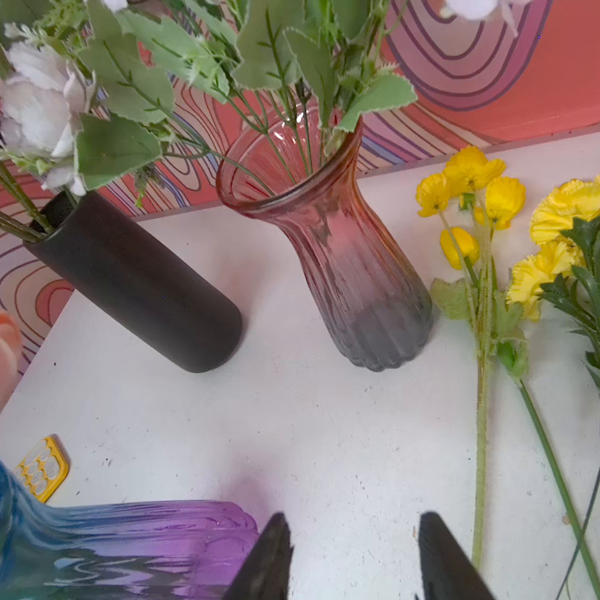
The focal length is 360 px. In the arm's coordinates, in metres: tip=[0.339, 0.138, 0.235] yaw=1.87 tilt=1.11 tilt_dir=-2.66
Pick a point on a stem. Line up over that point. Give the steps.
Stem: pixel (527, 399)
Where the gripper would land: (457, 576)
Offset right in the image ~ 0.076 m
Offset up in the image ~ 0.115 m
Image right, in the arm's axes = (cos(yaw), sin(yaw)) = (cos(1.87), sin(1.87)) = (-0.295, 0.956)
Image up, in the arm's axes = (-sin(yaw), cos(yaw)) = (-0.956, -0.295)
Move = offset right * image right + offset up * image up = 0.076 * (-0.295, 0.956) + 0.115 * (-0.956, -0.295) = (-0.132, 0.039) m
Goal = tip + move = (0.339, 0.138) + (-0.132, 0.039) = (0.207, 0.177) m
Length of the move = sqrt((-0.132)**2 + 0.039**2) = 0.138 m
Lined up before moving (within 0.02 m)? 0.138 >= 0.02, so no
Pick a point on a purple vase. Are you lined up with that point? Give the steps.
Purple vase: pixel (371, 297)
Where the gripper would land: (457, 576)
Offset right in the image ~ -0.029 m
Offset up in the image ~ 0.175 m
Image right, in the arm's axes = (cos(yaw), sin(yaw)) = (cos(1.87), sin(1.87)) = (-0.295, 0.956)
Image up, in the arm's axes = (-sin(yaw), cos(yaw)) = (-0.956, -0.295)
Move = offset right * image right + offset up * image up = -0.029 * (-0.295, 0.956) + 0.175 * (-0.956, -0.295) = (-0.159, -0.079) m
Goal = tip + move = (0.339, 0.138) + (-0.159, -0.079) = (0.180, 0.059) m
Length of the move = sqrt((-0.159)**2 + (-0.079)**2) = 0.178 m
Lined up (within 0.02 m)? 0.178 >= 0.02, so no
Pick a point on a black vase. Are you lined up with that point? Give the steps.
Black vase: pixel (114, 263)
Where the gripper would land: (457, 576)
Offset right in the image ~ -0.261 m
Offset up in the image ~ 0.228 m
Image right, in the arm's axes = (cos(yaw), sin(yaw)) = (cos(1.87), sin(1.87)) = (-0.295, 0.956)
Image up, in the arm's axes = (-sin(yaw), cos(yaw)) = (-0.956, -0.295)
Move = offset right * image right + offset up * image up = -0.261 * (-0.295, 0.956) + 0.228 * (-0.956, -0.295) = (-0.141, -0.317) m
Goal = tip + move = (0.339, 0.138) + (-0.141, -0.317) = (0.198, -0.179) m
Length of the move = sqrt((-0.141)**2 + (-0.317)**2) = 0.347 m
Lined up (within 0.02 m)? 0.347 >= 0.02, so no
